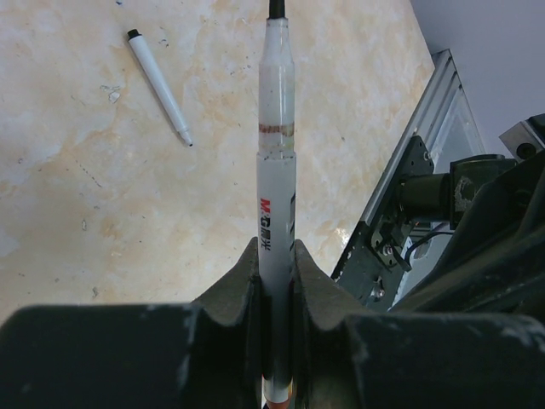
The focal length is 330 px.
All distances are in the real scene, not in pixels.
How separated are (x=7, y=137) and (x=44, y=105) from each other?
0.027m

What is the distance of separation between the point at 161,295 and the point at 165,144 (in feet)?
0.356

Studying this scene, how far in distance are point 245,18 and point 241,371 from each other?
302mm

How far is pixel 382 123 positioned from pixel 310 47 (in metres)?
0.151

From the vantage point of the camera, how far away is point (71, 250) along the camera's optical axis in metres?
0.200

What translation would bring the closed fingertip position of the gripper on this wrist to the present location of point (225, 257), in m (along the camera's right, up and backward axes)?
(-0.043, -0.024, -0.125)

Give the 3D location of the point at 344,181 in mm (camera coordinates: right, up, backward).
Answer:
(77, 27, -381)

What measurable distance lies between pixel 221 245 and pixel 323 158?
0.152 m

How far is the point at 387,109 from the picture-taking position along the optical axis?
0.446m

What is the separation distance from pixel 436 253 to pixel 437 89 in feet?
0.894

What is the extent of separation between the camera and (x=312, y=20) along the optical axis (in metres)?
0.349

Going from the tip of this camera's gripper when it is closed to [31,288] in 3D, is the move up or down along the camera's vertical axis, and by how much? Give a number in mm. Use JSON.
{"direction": "down", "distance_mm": 28}

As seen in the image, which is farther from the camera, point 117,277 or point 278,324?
point 117,277

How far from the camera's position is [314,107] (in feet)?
1.144

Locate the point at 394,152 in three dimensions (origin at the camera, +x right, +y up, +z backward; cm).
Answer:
(16.4, 7.4, -46.3)

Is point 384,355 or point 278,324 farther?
point 278,324

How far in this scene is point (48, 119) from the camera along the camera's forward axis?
19.4 cm

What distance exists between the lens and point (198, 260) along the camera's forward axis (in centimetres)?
25.8

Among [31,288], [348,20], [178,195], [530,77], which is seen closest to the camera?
[31,288]

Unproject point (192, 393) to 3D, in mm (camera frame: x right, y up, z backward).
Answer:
(-10, -23, -40)

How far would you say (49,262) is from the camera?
193 mm

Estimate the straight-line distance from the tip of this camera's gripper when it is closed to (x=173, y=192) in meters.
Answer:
0.126

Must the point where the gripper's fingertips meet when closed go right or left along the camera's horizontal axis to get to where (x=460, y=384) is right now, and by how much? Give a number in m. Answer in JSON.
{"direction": "right", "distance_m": 0.016}

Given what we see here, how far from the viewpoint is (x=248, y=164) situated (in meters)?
0.291

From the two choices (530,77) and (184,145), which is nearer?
(184,145)

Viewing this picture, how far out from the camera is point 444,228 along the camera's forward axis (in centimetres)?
46.6

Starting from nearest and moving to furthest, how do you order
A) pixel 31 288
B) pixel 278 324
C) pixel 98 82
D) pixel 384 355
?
1. pixel 384 355
2. pixel 278 324
3. pixel 31 288
4. pixel 98 82
